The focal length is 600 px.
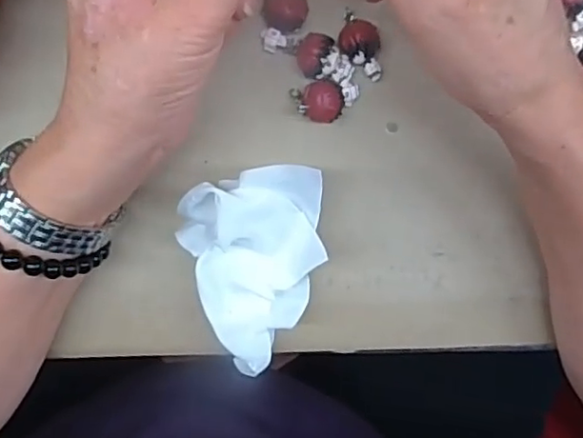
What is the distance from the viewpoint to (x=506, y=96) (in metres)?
0.223

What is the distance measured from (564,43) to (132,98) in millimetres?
157

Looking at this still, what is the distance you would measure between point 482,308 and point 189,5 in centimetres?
21.7

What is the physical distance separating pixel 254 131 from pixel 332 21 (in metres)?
0.065

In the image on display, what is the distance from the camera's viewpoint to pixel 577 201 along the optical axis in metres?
0.245

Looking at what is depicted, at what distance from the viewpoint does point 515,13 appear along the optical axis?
0.206 meters

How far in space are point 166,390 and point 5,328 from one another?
0.607 ft

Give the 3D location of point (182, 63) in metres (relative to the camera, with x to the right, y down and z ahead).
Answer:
(-0.038, -0.054, 0.210)

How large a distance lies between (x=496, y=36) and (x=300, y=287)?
14.7 cm

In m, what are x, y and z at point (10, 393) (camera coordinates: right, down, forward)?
(-0.132, 0.082, 0.282)

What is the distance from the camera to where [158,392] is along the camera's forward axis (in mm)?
416

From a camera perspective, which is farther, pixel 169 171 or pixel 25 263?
pixel 169 171

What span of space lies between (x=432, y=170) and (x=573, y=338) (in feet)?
0.365

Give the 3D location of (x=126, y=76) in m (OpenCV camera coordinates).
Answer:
(-0.056, -0.049, 0.206)

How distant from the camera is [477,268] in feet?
1.039

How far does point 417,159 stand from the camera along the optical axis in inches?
12.07

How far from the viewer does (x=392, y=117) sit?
0.303m

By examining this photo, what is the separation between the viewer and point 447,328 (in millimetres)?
322

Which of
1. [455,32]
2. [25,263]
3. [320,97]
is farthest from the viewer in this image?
[320,97]

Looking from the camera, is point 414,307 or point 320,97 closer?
point 320,97

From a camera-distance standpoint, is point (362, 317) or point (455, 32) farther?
point (362, 317)

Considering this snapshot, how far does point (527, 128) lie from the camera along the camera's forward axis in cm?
22.8

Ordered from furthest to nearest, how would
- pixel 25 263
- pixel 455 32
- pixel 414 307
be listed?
pixel 414 307
pixel 25 263
pixel 455 32
